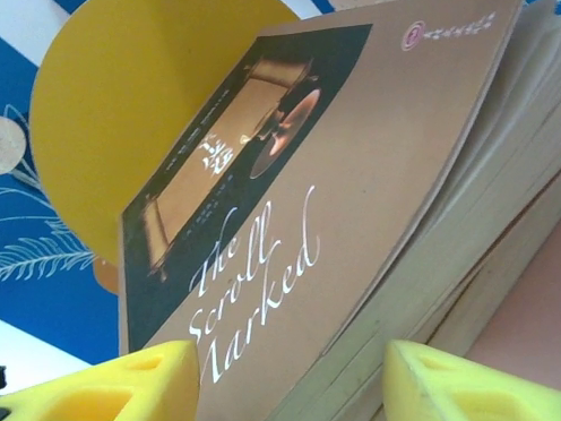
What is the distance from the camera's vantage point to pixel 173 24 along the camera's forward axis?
0.845 feet

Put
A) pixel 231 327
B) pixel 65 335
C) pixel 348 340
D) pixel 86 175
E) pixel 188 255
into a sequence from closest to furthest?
pixel 348 340 < pixel 231 327 < pixel 188 255 < pixel 86 175 < pixel 65 335

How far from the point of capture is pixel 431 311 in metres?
0.10

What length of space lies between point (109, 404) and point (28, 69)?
0.86 m

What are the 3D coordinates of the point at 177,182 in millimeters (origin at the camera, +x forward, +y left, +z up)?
(222, 51, 14)

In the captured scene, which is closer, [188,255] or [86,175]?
[188,255]

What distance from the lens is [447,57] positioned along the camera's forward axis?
0.338 feet

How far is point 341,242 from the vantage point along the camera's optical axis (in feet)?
0.33

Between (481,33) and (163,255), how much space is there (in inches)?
5.27

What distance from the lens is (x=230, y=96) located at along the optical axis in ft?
0.78

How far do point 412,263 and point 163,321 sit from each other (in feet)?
0.28

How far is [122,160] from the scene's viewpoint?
0.870 ft

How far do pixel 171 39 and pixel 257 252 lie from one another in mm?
185

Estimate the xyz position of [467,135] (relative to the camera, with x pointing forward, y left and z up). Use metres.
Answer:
(0.091, -0.039, 0.016)

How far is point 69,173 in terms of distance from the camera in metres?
0.26

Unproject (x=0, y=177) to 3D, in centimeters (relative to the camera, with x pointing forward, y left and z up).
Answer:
(78.9, 49.8, 6.0)

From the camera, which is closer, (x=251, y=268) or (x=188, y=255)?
(x=251, y=268)

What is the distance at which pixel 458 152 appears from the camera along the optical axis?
0.09m

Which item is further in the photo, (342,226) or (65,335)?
(65,335)

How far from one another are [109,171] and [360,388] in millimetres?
215

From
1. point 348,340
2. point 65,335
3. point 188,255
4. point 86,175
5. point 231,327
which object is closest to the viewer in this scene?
point 348,340

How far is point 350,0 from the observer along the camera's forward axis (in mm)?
499

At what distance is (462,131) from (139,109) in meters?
0.21
